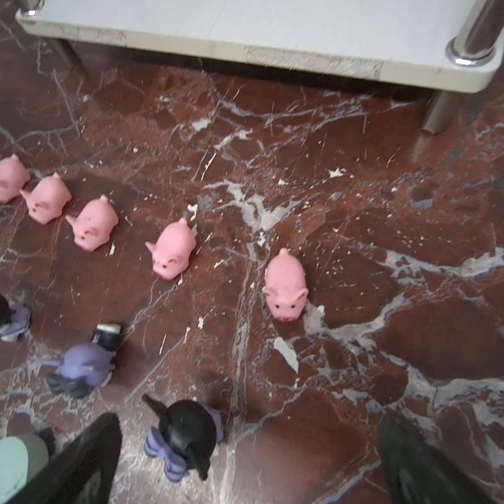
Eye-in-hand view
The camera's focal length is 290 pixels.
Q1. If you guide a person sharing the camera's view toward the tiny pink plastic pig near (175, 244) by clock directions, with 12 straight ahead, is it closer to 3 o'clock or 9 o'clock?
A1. 9 o'clock

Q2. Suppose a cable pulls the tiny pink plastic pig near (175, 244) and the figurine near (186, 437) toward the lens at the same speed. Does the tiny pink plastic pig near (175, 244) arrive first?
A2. No

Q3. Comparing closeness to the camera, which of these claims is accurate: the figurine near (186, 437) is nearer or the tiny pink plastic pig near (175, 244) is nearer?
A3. The figurine is nearer

